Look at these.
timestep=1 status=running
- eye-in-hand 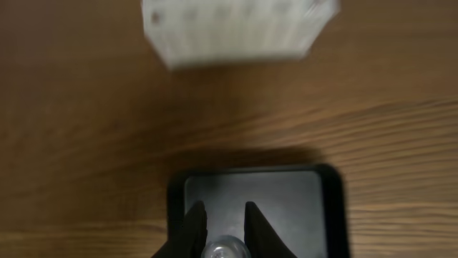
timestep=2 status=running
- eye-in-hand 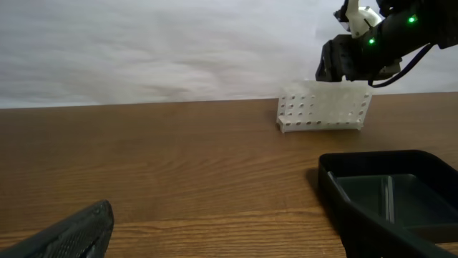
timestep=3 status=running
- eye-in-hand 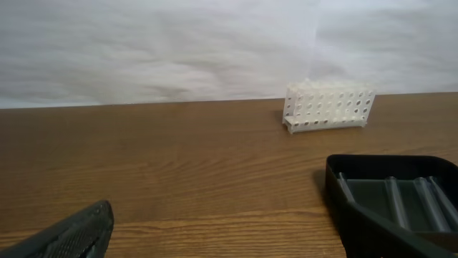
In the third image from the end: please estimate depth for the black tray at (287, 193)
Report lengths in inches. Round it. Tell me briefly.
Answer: Seen from the camera, the black tray at (287, 193) lies at a depth of 11 inches.
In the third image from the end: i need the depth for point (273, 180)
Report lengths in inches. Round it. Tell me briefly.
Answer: The camera is separated from point (273, 180) by 11 inches.
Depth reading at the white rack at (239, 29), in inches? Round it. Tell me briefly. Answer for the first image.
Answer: The range from the camera to the white rack at (239, 29) is 10 inches.
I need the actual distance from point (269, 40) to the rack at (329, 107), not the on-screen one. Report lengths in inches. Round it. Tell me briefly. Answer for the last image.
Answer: A string stretched from point (269, 40) to the rack at (329, 107) would measure 9 inches.
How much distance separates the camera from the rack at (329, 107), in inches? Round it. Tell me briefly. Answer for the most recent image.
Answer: The rack at (329, 107) lies at roughly 19 inches from the camera.
